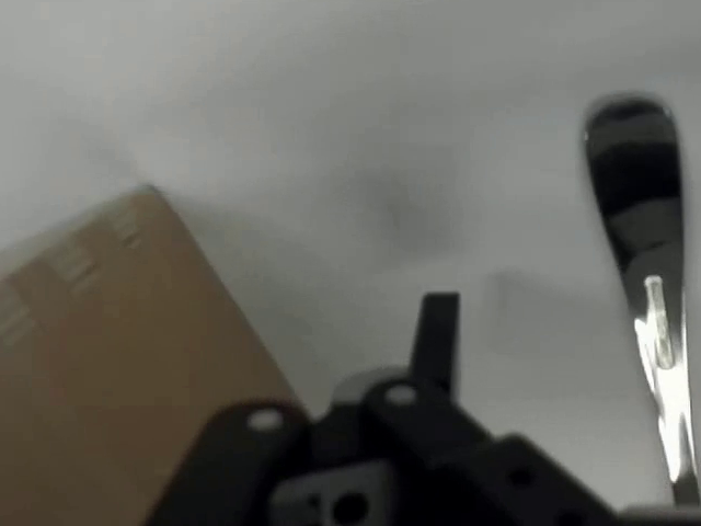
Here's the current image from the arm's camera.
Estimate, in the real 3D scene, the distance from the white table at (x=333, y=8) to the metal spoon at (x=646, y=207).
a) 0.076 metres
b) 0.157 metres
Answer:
a
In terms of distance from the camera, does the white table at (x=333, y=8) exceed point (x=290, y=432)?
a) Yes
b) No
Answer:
a
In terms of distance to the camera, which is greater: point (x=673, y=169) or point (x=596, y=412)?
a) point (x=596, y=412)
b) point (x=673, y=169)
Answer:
a
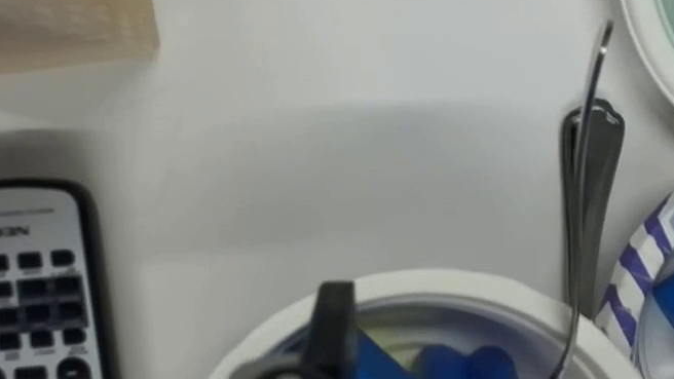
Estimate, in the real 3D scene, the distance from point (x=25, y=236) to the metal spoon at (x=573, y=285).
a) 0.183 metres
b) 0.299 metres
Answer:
a
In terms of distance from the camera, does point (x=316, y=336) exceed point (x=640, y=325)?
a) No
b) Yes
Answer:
a
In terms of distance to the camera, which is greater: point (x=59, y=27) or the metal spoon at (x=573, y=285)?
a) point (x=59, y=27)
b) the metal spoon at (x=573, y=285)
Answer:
b
